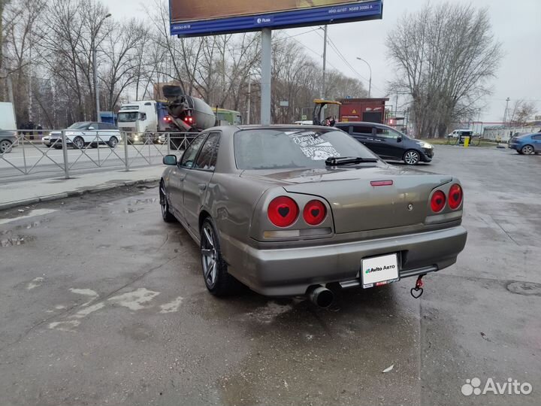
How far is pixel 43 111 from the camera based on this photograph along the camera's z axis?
4631 cm

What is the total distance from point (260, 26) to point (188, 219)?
14512 mm

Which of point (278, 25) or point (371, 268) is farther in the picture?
point (278, 25)

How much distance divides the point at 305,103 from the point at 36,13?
41.9 m

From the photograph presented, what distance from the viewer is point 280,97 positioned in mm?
57531

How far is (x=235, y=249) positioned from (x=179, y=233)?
2.88 m

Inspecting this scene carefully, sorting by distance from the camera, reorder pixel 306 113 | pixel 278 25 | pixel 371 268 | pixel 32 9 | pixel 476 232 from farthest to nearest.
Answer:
pixel 306 113
pixel 32 9
pixel 278 25
pixel 476 232
pixel 371 268

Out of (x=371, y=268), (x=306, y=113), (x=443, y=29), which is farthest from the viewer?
(x=306, y=113)

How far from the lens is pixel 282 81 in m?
57.0

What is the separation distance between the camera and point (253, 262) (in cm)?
245

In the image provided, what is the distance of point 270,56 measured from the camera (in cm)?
1689

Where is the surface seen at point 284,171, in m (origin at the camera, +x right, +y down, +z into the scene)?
(0.12, -0.26, 3.04)

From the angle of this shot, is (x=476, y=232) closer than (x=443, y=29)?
Yes

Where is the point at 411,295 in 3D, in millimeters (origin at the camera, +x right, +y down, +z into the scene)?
(1320, 862, 3393)

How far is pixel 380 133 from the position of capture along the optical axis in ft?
49.7

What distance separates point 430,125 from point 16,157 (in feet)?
161

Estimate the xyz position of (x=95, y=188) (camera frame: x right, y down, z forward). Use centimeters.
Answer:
(-422, -35, 875)

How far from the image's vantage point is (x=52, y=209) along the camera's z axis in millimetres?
6871

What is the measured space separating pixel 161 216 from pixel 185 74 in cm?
3591

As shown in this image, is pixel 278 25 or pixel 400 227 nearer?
pixel 400 227

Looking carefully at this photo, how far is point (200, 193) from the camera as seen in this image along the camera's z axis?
3.55 metres

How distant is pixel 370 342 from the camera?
262cm

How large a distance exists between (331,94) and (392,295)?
7529 cm
